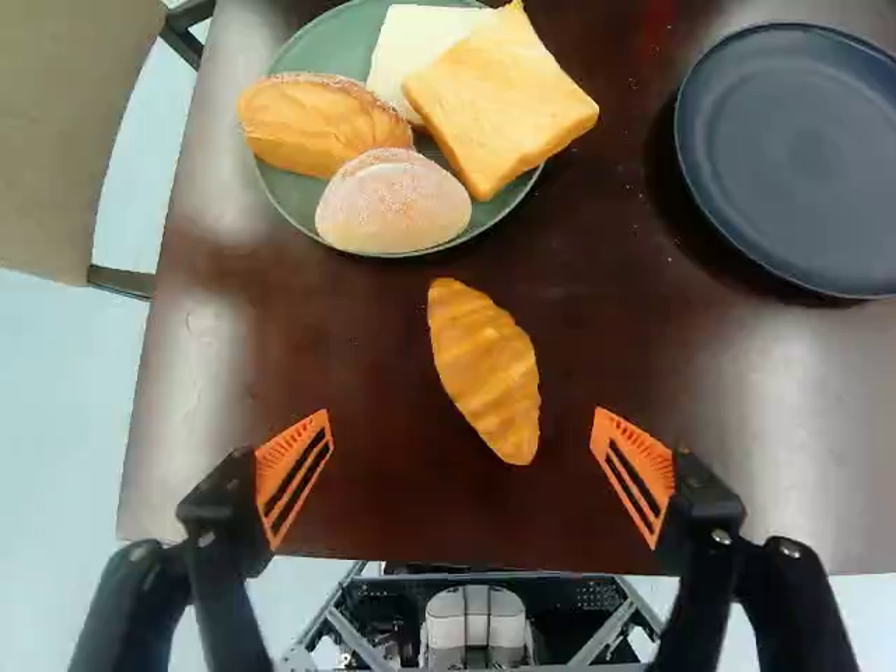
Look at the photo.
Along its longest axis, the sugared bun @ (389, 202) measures 10.4 centimeters.
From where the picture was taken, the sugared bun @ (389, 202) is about 21.7 centimeters away.
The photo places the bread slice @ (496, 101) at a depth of 25.0 centimeters.
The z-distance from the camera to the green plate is 30.0 centimeters.
